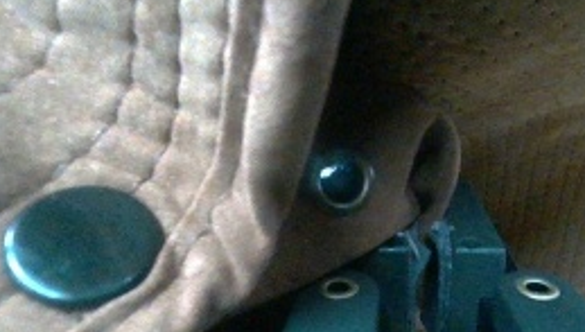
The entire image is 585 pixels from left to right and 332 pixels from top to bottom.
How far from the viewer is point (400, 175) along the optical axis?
8.1cm

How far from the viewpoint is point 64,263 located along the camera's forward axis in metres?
0.06

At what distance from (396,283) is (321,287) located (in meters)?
0.01

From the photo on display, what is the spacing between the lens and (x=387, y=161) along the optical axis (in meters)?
0.08

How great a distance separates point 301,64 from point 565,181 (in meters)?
0.09

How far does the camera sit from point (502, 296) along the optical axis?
0.07 meters

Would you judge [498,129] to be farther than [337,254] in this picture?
Yes

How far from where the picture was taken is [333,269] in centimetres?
7.6

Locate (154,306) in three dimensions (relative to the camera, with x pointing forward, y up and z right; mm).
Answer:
(63, -17, -17)

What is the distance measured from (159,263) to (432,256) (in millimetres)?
45

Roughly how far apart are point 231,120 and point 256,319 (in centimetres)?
3.0

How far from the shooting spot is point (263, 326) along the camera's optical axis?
0.07 metres

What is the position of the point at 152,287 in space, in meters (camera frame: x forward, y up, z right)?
(0.064, -0.015, -0.017)

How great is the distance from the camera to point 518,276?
0.239 feet

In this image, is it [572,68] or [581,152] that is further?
[581,152]

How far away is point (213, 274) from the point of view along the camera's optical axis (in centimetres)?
6.6

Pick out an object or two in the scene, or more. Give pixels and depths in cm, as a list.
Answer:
- small metal eyelet (339, 181): 7.8 cm
